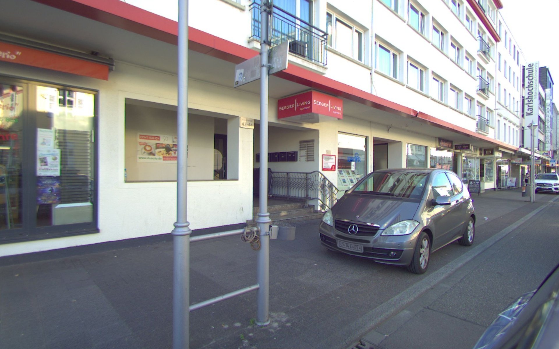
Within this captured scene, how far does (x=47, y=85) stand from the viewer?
4.59 m

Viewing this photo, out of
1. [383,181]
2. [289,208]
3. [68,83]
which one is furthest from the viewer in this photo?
[289,208]

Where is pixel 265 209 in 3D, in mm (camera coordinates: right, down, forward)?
(-295, 1037, 8190)

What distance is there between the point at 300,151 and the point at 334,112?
2567mm

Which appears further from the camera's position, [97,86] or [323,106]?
[323,106]

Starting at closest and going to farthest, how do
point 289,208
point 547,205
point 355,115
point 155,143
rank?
point 155,143 → point 289,208 → point 355,115 → point 547,205

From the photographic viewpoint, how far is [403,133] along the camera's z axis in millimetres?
13044

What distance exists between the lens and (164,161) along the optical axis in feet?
25.6

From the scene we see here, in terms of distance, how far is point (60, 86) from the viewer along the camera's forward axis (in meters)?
4.69

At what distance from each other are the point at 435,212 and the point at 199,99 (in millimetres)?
5030

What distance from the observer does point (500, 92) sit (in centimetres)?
2626

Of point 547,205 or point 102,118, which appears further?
point 547,205

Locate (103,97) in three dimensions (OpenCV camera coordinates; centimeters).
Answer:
(-299, -123, 500)

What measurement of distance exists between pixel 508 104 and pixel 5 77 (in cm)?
3607

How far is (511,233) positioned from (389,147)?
264 inches

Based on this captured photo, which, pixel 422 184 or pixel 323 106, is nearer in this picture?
pixel 422 184

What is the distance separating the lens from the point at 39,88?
4.49 meters

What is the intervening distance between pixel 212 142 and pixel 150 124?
184cm

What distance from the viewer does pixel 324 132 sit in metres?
9.19

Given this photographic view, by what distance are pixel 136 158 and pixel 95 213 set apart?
2513 mm

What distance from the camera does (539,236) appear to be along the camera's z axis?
6962 millimetres

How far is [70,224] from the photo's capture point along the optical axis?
4790mm

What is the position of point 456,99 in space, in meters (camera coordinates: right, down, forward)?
(11.70, -4.50, 18.69)
